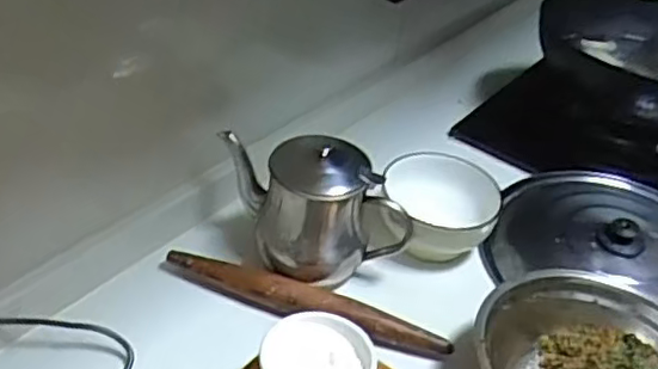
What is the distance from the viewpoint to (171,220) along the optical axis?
0.760 m

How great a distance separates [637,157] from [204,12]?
716 millimetres

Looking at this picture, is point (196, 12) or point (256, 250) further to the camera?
point (196, 12)

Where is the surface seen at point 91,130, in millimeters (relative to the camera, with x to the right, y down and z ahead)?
(-389, -88, 1155)

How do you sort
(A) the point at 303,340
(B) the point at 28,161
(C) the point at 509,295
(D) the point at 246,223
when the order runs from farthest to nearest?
(B) the point at 28,161 → (D) the point at 246,223 → (C) the point at 509,295 → (A) the point at 303,340

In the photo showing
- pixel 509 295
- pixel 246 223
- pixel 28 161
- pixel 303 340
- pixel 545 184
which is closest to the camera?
pixel 303 340

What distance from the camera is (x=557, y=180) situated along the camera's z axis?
36.16 inches

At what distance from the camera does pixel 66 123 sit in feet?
3.757

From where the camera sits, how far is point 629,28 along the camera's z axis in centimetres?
102.7

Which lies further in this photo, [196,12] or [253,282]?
[196,12]

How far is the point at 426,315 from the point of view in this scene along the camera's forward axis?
2.550 feet

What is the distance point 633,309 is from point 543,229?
0.164 metres

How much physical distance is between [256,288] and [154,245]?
13.0cm

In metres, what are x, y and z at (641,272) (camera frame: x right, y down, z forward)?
(0.342, 0.097, 0.784)

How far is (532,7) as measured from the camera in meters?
1.242

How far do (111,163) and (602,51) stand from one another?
2.597ft

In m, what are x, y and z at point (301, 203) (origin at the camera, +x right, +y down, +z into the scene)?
(-0.026, 0.019, 0.680)

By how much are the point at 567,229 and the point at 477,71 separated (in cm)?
50.0

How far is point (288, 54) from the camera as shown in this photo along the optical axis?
3.901 feet

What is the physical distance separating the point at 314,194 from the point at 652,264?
1.293 feet

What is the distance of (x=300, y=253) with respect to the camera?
0.732m

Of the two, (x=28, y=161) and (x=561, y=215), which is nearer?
(x=561, y=215)

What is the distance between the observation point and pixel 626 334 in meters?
0.709
